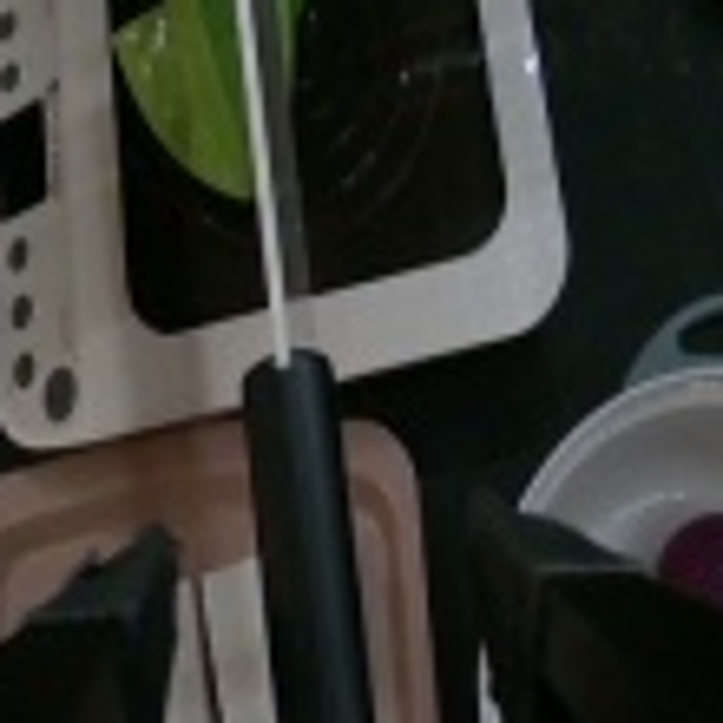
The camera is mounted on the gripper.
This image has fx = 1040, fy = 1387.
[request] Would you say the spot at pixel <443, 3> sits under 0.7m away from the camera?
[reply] Yes
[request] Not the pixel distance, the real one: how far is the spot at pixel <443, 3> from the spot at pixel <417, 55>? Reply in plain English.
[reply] ~0.015m
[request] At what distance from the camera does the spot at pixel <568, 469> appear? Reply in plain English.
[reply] Around 0.278m.
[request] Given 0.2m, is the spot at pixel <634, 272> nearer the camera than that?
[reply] No
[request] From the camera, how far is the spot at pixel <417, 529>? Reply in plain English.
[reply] The depth is 0.306m.
